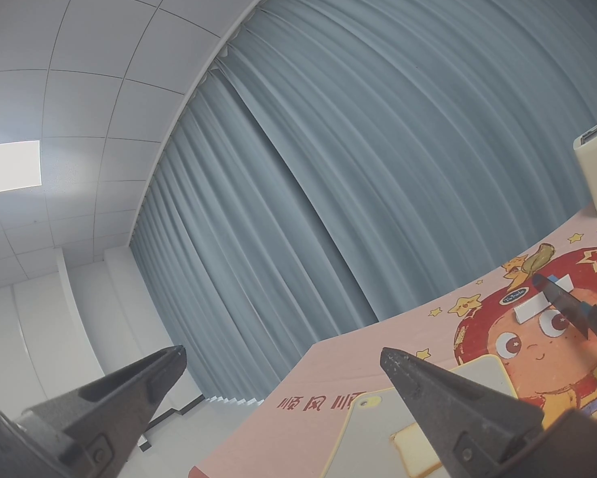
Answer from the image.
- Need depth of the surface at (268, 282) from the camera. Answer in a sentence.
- The range from the camera to the surface at (268, 282) is 1.47m.
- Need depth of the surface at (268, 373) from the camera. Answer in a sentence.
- The range from the camera to the surface at (268, 373) is 1.65m.
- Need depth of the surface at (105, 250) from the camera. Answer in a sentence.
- The range from the camera to the surface at (105, 250) is 2.62m.
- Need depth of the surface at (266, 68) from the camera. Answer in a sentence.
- The range from the camera to the surface at (266, 68) is 1.18m.
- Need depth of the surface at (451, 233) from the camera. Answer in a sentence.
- The range from the camera to the surface at (451, 233) is 0.86m.
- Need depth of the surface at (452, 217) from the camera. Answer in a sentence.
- The range from the camera to the surface at (452, 217) is 0.85m.
